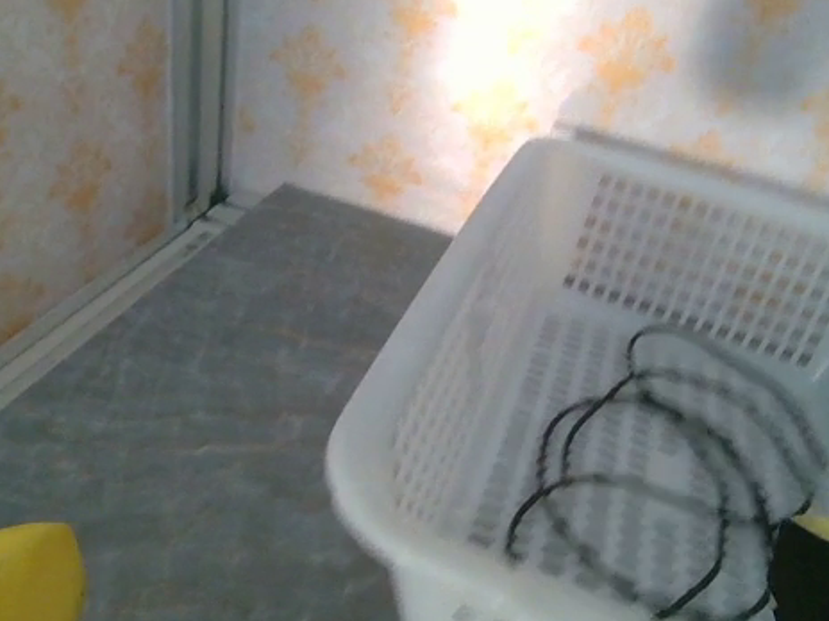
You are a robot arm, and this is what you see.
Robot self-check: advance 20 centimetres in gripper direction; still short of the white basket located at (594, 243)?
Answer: yes
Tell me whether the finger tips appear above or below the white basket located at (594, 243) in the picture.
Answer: below
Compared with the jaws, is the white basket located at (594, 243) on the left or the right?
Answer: right
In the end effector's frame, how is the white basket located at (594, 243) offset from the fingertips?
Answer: 11.2 centimetres right, 9.7 centimetres down, 36.5 centimetres forward
